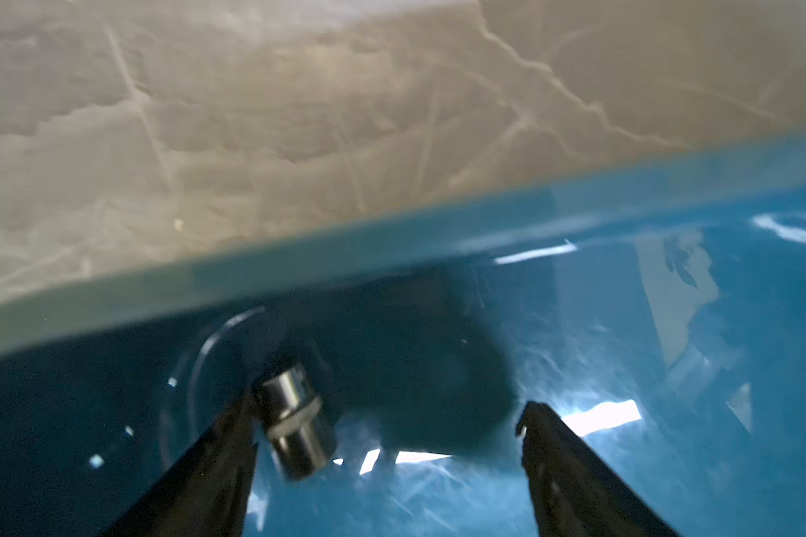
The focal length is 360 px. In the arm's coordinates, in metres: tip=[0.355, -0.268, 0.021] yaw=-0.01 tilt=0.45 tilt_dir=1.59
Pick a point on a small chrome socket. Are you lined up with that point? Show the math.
Small chrome socket: at (295, 420)
Going straight down, the gripper lands at: (383, 407)
Error right in the image ≈ -0.023 m
Error up in the image ≈ 0.002 m
Image right, in the arm's axes = (cos(yaw), sin(yaw)) = (cos(-0.01), sin(-0.01)) = (1.000, -0.010)
Image up, in the arm's axes = (-sin(yaw), cos(yaw)) = (0.010, 1.000)
Move = error right × image right + error up × image up = -0.023 × (1.000, -0.010) + 0.002 × (0.010, 1.000) = (-0.023, 0.002) m
New position = tip + move = (0.355, -0.268) + (-0.023, 0.002) = (0.332, -0.266) m
Length of the move = √((-0.023)² + 0.002²) = 0.023 m
Lined up (within 0.02 m)? 0.023 ≥ 0.02, so no
